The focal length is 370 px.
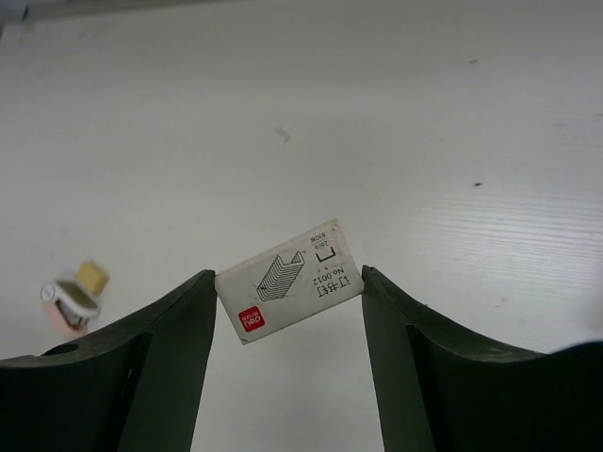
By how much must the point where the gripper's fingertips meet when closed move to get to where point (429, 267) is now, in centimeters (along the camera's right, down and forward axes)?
(10.6, 1.2, 15.0)

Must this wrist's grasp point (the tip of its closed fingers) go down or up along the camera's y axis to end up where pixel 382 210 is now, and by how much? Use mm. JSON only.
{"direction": "up", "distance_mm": 35}

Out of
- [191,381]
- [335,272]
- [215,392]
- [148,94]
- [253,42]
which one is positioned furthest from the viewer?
[148,94]

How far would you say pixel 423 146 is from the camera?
0.322 meters

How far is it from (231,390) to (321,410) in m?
0.084

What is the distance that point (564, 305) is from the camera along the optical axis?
26.5cm

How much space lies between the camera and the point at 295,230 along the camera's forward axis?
0.343m

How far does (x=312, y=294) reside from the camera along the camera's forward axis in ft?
0.465

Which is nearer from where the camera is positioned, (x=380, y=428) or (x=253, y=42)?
(x=380, y=428)

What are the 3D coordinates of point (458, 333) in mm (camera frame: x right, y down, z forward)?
(34, 23, 82)

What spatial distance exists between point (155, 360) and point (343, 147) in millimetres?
292

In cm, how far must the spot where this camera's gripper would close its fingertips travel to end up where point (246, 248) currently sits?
21.1

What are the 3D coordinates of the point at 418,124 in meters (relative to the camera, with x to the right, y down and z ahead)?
(0.102, -0.092, 0.328)

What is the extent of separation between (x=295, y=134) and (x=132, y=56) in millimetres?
262

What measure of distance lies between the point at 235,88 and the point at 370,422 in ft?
1.140

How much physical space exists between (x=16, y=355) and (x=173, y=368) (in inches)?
17.70

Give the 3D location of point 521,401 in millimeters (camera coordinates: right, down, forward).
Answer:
(26, 21, 44)

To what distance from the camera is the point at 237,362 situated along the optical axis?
333 millimetres

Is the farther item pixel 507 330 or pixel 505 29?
pixel 505 29

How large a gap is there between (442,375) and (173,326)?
65 mm

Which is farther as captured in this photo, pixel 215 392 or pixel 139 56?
pixel 139 56

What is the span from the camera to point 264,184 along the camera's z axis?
1.192 ft

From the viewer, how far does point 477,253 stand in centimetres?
29.1

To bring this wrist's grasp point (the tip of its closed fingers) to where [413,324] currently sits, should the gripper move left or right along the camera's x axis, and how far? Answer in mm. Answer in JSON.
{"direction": "right", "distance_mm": 31}

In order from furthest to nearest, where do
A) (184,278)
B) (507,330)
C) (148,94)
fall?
(148,94), (184,278), (507,330)

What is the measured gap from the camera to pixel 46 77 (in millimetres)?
510

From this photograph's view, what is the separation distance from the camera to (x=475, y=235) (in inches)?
11.57
